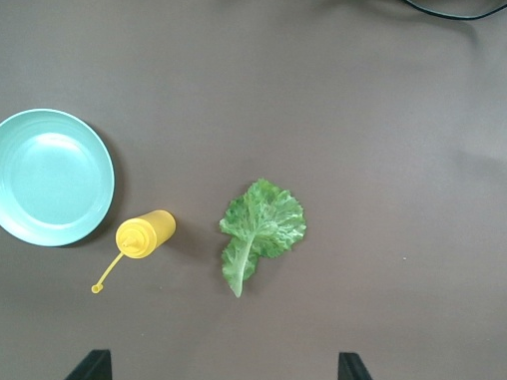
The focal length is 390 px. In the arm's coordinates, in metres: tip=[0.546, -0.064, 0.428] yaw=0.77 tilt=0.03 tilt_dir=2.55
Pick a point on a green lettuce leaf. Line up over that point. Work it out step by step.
Green lettuce leaf: at (260, 224)
Spot straight below the gripper: (245, 237)
Error right in the picture ≈ 0.022 m
Error up in the picture ≈ 0.019 m
Picture right, in the arm's axes = (cos(yaw), sin(yaw)) = (cos(0.77), sin(0.77)) = (0.718, 0.696)
Picture up, in the arm's axes = (-sin(yaw), cos(yaw)) = (-0.696, 0.718)
Move = error right × picture right + error up × picture up = 0.022 × (0.718, 0.696) + 0.019 × (-0.696, 0.718) = (0.003, 0.029) m
Goal = tip + move = (0.546, -0.064) + (0.003, 0.029) = (0.549, -0.035) m
Length of the move = √(0.003² + 0.029²) = 0.029 m
Lined up to begin with (within 0.02 m)? 0.029 ≥ 0.02, so no
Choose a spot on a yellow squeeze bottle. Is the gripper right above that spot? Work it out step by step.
Yellow squeeze bottle: at (143, 232)
Spot straight below the gripper: (245, 237)
Error right in the picture ≈ -0.116 m
Error up in the picture ≈ 0.022 m
Picture right, in the arm's axes = (cos(yaw), sin(yaw)) = (cos(0.77), sin(0.77)) = (0.718, 0.696)
Picture up, in the arm's axes = (-sin(yaw), cos(yaw)) = (-0.696, 0.718)
Move = error right × picture right + error up × picture up = -0.116 × (0.718, 0.696) + 0.022 × (-0.696, 0.718) = (-0.099, -0.065) m
Goal = tip + move = (0.546, -0.064) + (-0.099, -0.065) = (0.447, -0.129) m
Length of the move = √((-0.099)² + (-0.065)²) = 0.118 m
Lined up (within 0.02 m)? 0.118 ≥ 0.02, so no
